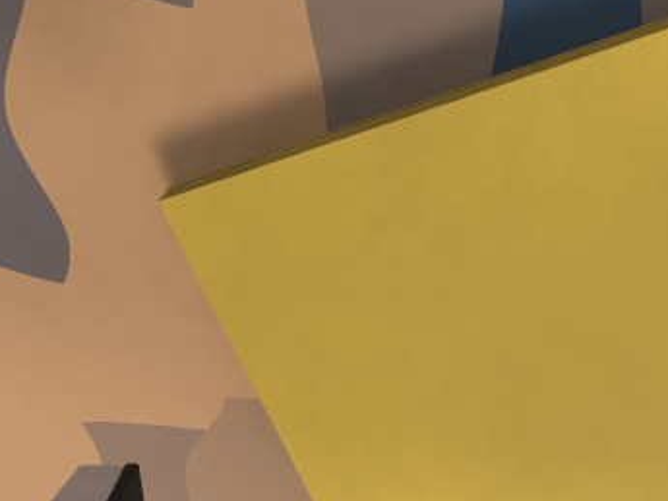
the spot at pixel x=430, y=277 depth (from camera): 14 centimeters.
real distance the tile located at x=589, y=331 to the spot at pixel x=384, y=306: 3 centimeters.
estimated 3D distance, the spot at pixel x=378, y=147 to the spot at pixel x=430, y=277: 2 centimeters.
